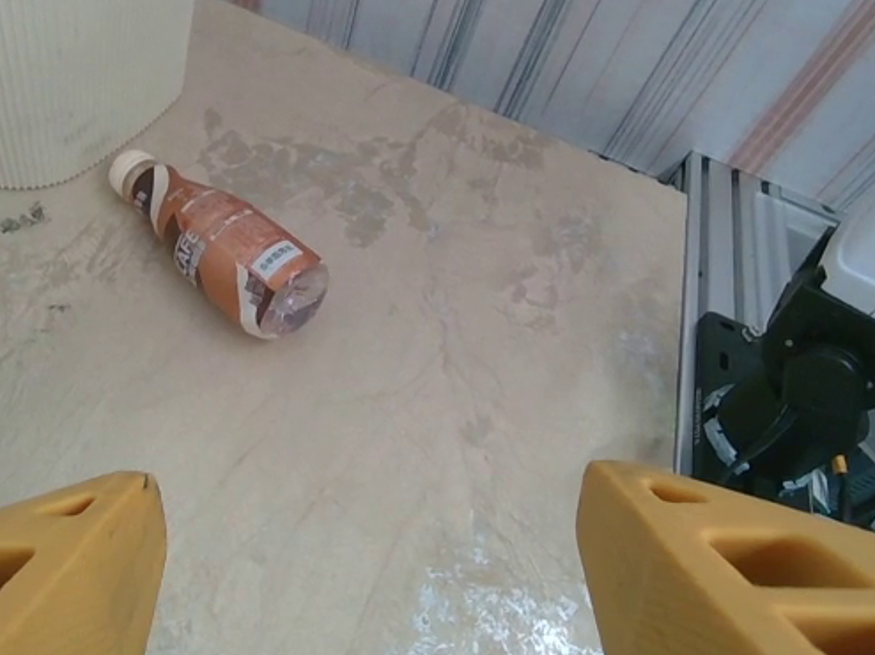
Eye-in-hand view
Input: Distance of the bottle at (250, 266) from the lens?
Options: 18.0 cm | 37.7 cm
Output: 37.7 cm
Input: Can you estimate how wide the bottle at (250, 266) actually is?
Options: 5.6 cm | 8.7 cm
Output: 5.6 cm
